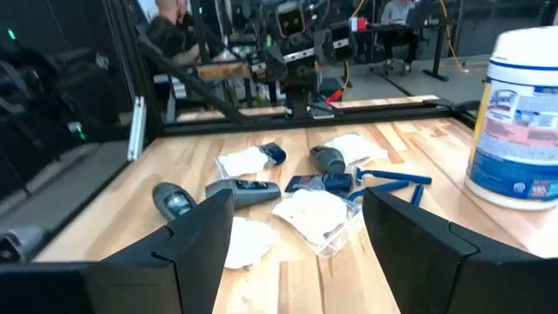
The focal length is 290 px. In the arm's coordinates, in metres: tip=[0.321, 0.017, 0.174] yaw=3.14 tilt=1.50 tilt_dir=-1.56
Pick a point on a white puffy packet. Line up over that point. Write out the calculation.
White puffy packet: at (255, 236)
Spot straight below the gripper: below the image
Offset right in the image ~ -0.062 m
Offset up in the image ~ 0.199 m
Image right, in the arm's axes = (cos(yaw), sin(yaw)) = (cos(3.14), sin(3.14)) = (-1.000, 0.002)
Image up, in the arm's axes = (-sin(yaw), cos(yaw)) = (-0.002, -1.000)
Move = offset right * image right + offset up * image up = -0.062 * (-1.000, 0.002) + 0.199 * (-0.002, -1.000) = (0.062, -0.199) m
Goal = tip + move = (0.321, 0.017) + (0.062, -0.199) = (0.383, -0.182) m
Distance to move = sqrt(0.062**2 + (-0.199)**2) = 0.208 m
Lined up to begin with (within 0.02 m)? 0.208 >= 0.02, so no
